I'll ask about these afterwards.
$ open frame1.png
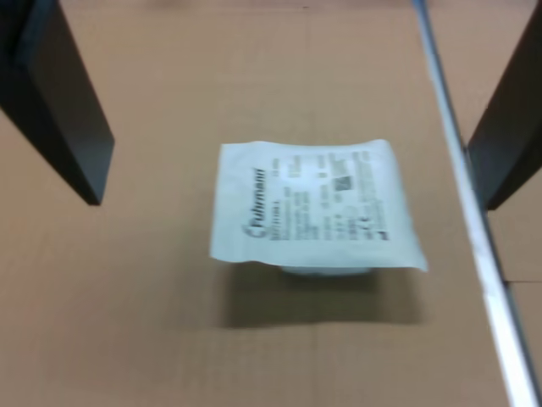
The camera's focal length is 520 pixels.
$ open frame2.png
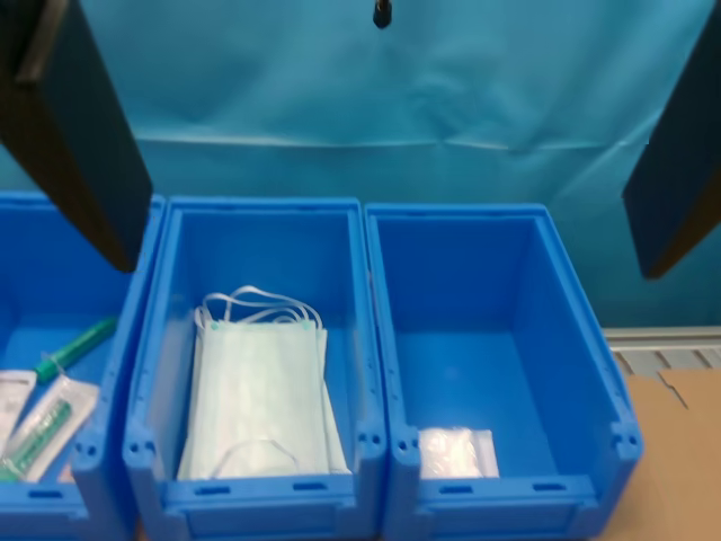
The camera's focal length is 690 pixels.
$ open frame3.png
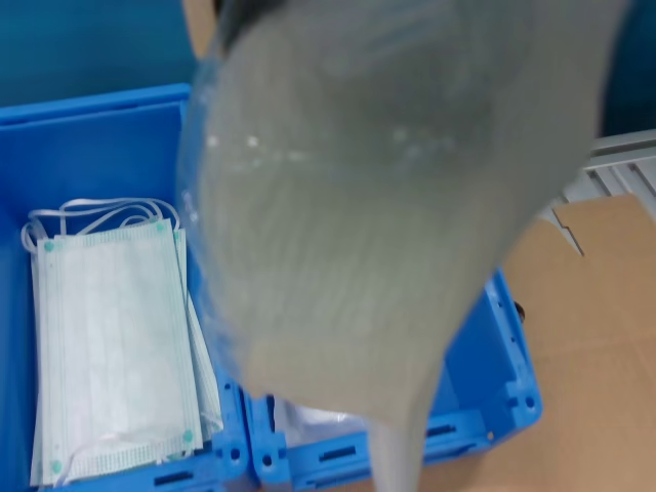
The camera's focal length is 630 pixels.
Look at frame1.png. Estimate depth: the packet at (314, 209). 9.1 inches, roughly.
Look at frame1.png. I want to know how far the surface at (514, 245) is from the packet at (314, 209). I'd say 3.8 inches.
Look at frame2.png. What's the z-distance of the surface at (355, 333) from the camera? The camera is 19.5 inches from the surface at (355, 333).
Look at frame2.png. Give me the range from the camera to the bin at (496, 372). 23.6 inches or so.
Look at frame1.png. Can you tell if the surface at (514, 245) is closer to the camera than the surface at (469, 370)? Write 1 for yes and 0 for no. 0
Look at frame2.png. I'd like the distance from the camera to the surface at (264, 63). 25.1 inches, roughly.
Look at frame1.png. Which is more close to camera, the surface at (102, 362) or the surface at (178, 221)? The surface at (102, 362) is the nearer one.
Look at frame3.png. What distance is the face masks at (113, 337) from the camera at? Its depth is about 17.0 inches.
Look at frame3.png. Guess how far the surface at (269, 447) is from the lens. The surface at (269, 447) sits about 12.2 inches away.
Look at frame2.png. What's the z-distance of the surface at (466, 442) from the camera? 19.9 inches or so.
